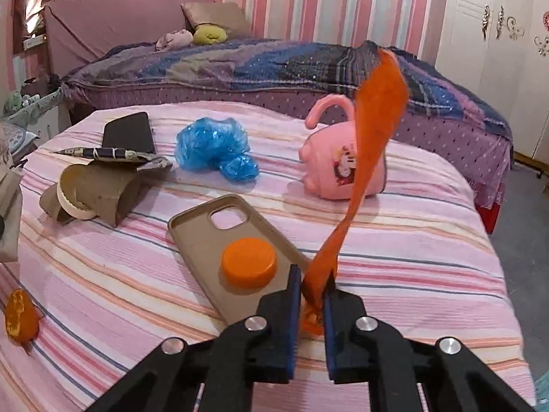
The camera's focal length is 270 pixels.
The pink pig-shaped cup is the target. Which way does the round orange bottle cap at (249, 264) have to move in the image to reach it, right or left? right
Tell me whether the pink pig-shaped cup needs to go down or up in the image to reach the round orange bottle cap at (249, 264). down
Is the round orange bottle cap at (249, 264) over 8 centimeters across? No
